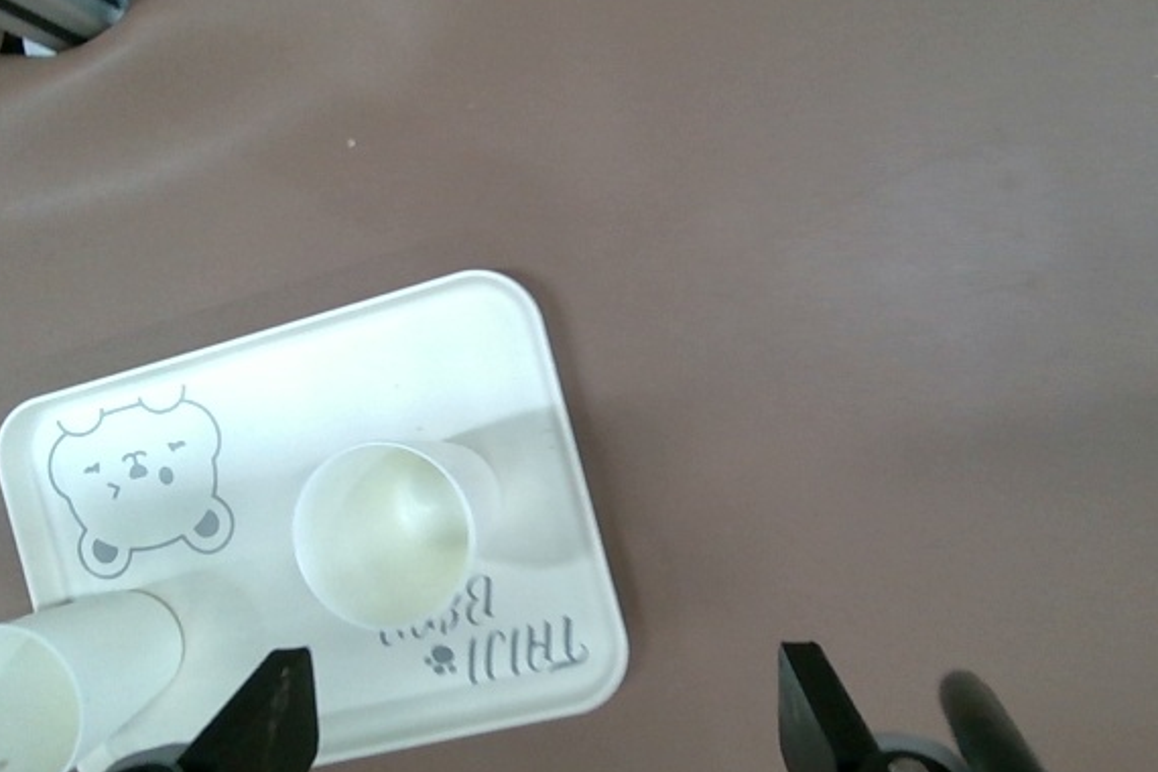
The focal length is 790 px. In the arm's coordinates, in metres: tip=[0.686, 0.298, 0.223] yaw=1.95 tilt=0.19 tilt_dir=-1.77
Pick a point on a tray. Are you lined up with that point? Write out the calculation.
Tray: pixel (153, 478)
Where the gripper would land: (643, 486)
Gap right in the picture: about -0.263 m
Gap up in the picture: about 0.000 m
Picture right, in the arm's axes = (cos(yaw), sin(yaw)) = (cos(1.95), sin(1.95)) = (-0.370, 0.929)
Picture up, in the arm's axes = (-sin(yaw), cos(yaw)) = (-0.929, -0.370)
Move = gap right * picture right + gap up * picture up = -0.263 * (-0.370, 0.929) + 0.000 * (-0.929, -0.370) = (0.097, -0.244) m
Target = tip + move = (0.686, 0.298) + (0.097, -0.244) = (0.783, 0.054) m
Length of the move = sqrt(0.097^2 + (-0.244)^2) = 0.263 m
Lined up (within 0.02 m)? 0.263 >= 0.02, so no
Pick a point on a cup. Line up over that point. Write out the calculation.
Cup: pixel (39, 683)
Where the gripper would land: (643, 486)
Gap right in the picture: about -0.274 m
Gap up in the picture: about -0.086 m
Picture right, in the arm's axes = (cos(yaw), sin(yaw)) = (cos(1.95), sin(1.95)) = (-0.370, 0.929)
Picture up, in the arm's axes = (-sin(yaw), cos(yaw)) = (-0.929, -0.370)
Move = gap right * picture right + gap up * picture up = -0.274 * (-0.370, 0.929) + (-0.086) * (-0.929, -0.370) = (0.181, -0.223) m
Target = tip + move = (0.686, 0.298) + (0.181, -0.223) = (0.867, 0.075) m
Length of the move = sqrt(0.181^2 + (-0.223)^2) = 0.287 m
Already lined up (within 0.02 m)? 0.287 >= 0.02, so no
